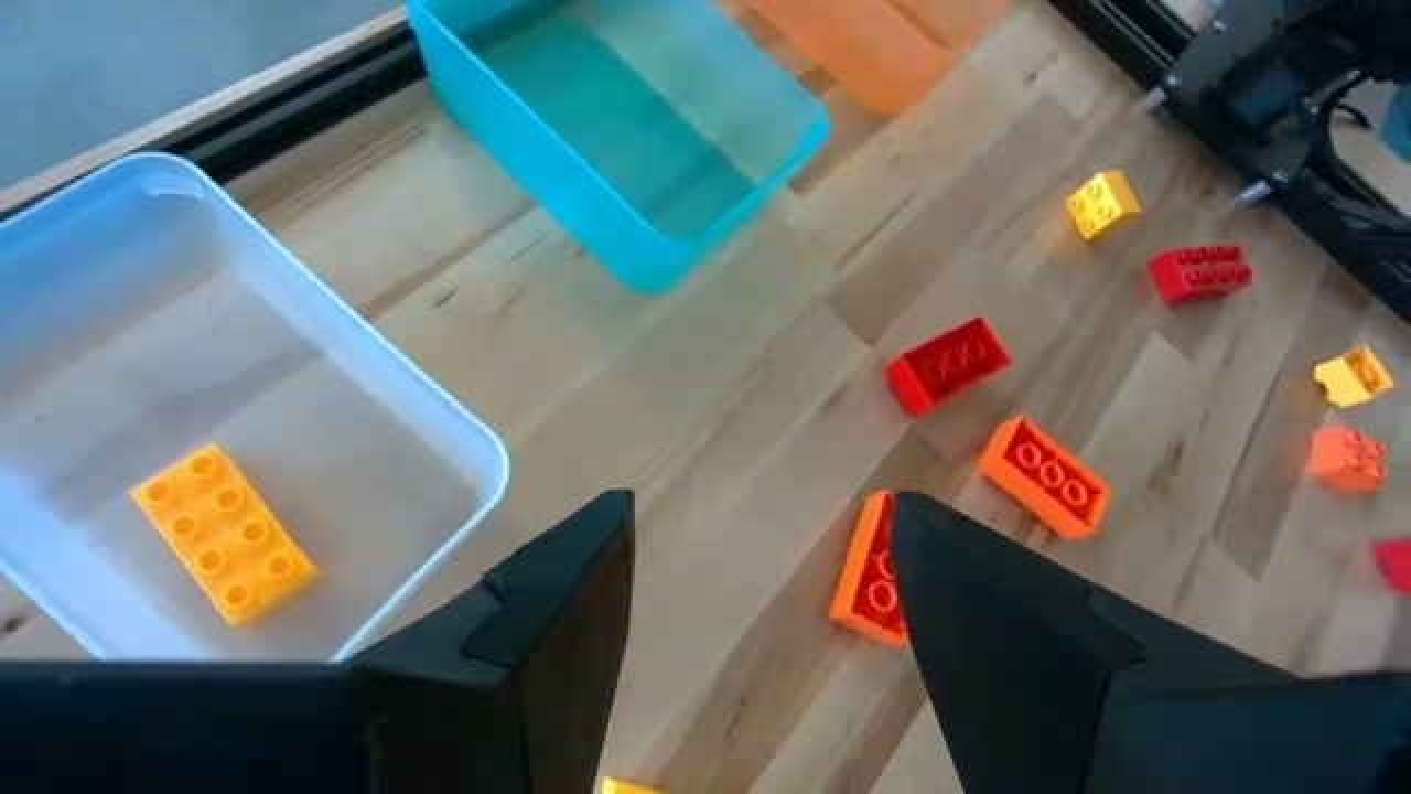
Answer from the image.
width across the orange block at (1030, 466): 3.9 centimetres
the yellow block at (1105, 199) distance from viewpoint: 46.9 centimetres
real length of the orange block at (1030, 466): 7.1 centimetres
est. distance the yellow block at (1105, 199) to the orange block at (1030, 466): 21.2 centimetres
camera depth of the orange block at (1030, 466): 37.9 centimetres
the teal bin at (625, 100) depth (from camera): 41.5 centimetres
